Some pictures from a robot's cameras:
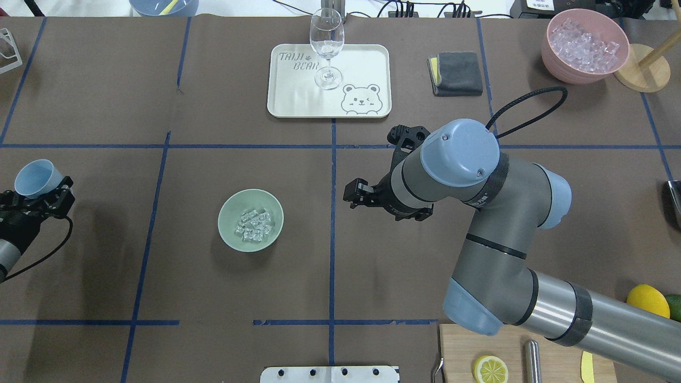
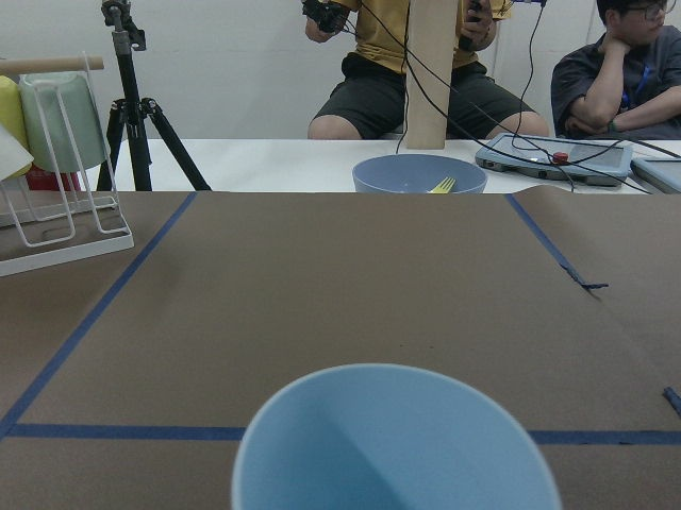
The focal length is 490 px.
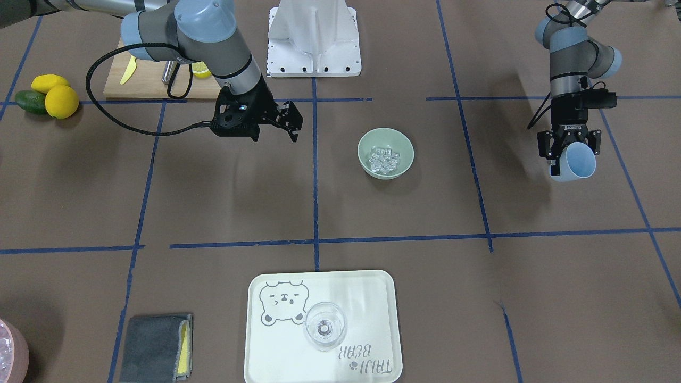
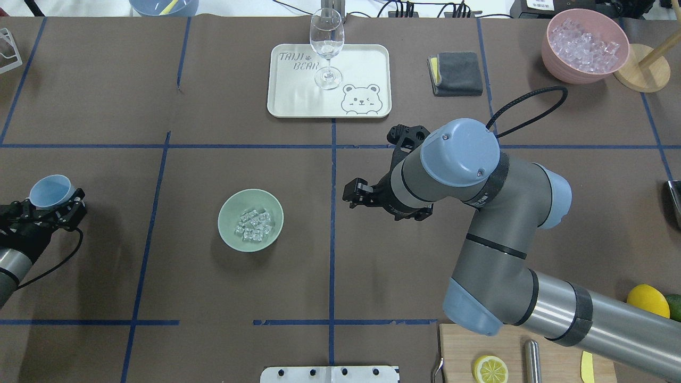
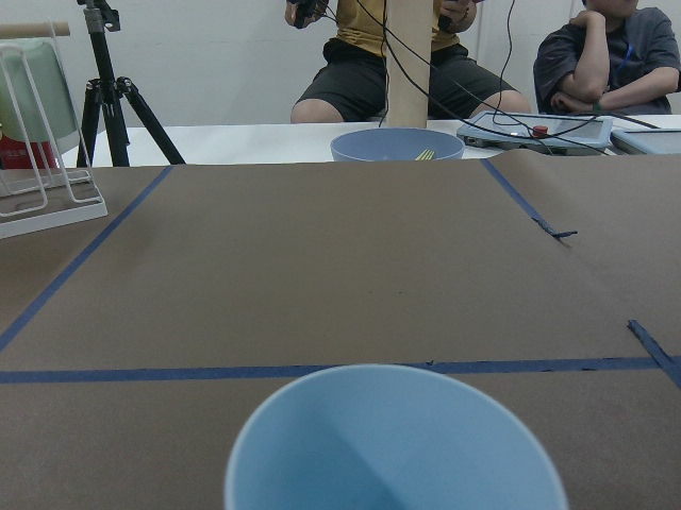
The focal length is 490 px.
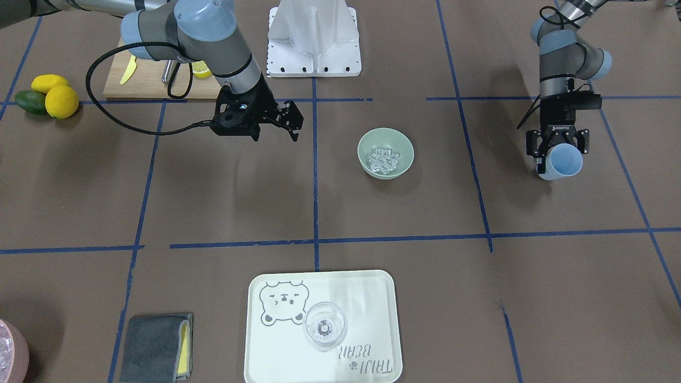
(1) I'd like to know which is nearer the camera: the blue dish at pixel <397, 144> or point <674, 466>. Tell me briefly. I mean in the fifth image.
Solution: Looks like point <674, 466>.
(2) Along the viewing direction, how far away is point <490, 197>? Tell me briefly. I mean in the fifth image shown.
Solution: Close to 52 cm.
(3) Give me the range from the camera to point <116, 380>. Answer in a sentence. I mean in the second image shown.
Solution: It's 32 cm away.
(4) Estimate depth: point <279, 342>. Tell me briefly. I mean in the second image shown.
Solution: Roughly 36 cm.
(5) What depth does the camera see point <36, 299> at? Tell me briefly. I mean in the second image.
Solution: 41 cm or so.
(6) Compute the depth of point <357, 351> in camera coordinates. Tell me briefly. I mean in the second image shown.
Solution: Approximately 35 cm.
